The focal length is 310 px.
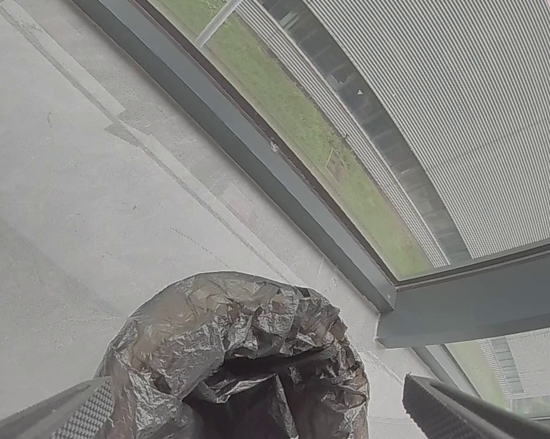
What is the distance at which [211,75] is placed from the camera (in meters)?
0.54

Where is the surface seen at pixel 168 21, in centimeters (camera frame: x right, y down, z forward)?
(-19.3, -37.1, 49.8)

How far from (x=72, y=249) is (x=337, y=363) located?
12.96 inches

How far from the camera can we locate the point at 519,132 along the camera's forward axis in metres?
0.47

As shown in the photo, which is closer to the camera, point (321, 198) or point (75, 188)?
point (75, 188)

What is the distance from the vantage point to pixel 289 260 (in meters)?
0.61

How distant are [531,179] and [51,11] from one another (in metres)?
0.93

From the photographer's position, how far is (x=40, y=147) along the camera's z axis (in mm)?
336

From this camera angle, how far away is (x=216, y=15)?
1.639ft

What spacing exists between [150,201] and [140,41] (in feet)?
0.93

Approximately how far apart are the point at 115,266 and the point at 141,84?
31.7cm

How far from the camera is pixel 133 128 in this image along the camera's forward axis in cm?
44.6

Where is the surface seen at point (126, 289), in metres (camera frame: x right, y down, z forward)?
(-0.193, 0.091, 0.369)

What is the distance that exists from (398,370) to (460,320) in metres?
0.26

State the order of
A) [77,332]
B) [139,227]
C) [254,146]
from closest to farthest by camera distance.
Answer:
[77,332] → [139,227] → [254,146]

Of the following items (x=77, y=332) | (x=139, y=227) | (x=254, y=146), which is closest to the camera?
(x=77, y=332)

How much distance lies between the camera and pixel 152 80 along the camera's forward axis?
0.50 metres

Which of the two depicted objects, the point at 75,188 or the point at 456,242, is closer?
the point at 75,188

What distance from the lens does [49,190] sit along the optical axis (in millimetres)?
333

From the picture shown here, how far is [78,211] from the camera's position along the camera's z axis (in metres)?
0.35

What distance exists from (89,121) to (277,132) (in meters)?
0.35

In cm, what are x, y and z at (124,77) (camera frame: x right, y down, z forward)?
(-25.0, -24.2, 46.0)

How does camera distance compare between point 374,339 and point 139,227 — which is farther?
point 374,339
